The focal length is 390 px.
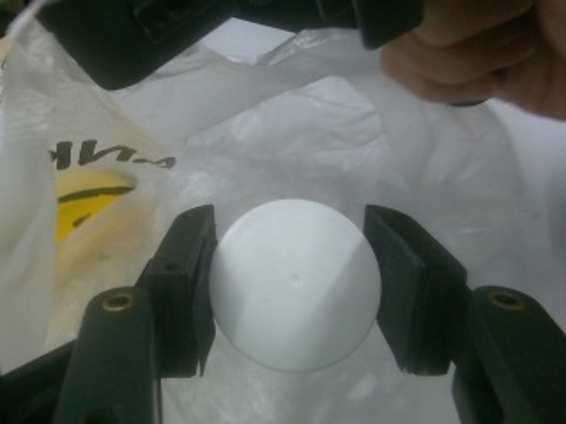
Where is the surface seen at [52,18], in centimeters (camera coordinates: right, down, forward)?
(-5.0, -4.2, 7.9)

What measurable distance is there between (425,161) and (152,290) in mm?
285

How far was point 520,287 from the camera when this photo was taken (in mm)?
254

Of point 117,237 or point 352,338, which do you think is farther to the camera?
point 117,237

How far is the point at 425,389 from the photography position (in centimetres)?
20.7

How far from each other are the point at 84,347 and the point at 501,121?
39.1 centimetres

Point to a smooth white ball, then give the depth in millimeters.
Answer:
(294, 283), 79 millimeters

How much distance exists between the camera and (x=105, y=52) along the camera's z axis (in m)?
0.083

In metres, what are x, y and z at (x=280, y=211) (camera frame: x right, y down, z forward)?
(-0.001, 0.000, 0.083)

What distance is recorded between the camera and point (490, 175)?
316 millimetres

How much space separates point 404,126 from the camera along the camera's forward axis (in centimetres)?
32.6

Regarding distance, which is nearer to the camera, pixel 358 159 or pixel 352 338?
pixel 352 338

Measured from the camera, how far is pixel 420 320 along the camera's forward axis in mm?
72

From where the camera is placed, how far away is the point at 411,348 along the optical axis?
0.074 metres

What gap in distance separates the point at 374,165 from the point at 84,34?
25.4 centimetres

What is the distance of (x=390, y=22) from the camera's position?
103mm

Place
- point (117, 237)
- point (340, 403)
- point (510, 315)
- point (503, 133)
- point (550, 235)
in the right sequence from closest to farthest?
1. point (510, 315)
2. point (340, 403)
3. point (117, 237)
4. point (550, 235)
5. point (503, 133)
